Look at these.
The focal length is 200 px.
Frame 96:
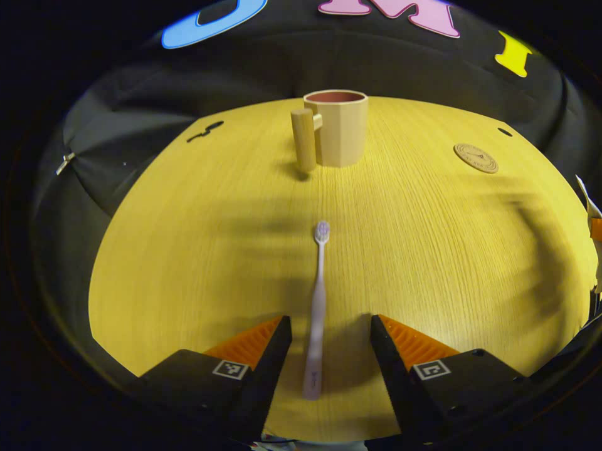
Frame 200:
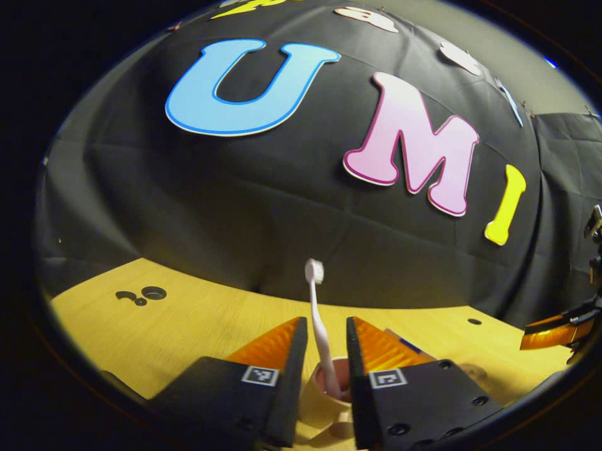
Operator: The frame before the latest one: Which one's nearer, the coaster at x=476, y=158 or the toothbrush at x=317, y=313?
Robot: The toothbrush, it seems.
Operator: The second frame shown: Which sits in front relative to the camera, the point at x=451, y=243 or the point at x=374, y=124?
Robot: The point at x=374, y=124.
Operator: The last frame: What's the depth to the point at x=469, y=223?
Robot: That's 38.7 cm.
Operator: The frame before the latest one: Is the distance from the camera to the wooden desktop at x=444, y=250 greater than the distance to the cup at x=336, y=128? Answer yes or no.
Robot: No.
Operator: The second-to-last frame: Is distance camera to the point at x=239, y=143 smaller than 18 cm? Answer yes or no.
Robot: No.
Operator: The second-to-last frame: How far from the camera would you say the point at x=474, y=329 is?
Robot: Depth: 9.7 cm.
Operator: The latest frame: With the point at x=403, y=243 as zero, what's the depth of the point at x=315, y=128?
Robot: Looks like -8.1 cm.
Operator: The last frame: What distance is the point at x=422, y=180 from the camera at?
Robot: Estimated at 34.7 cm.
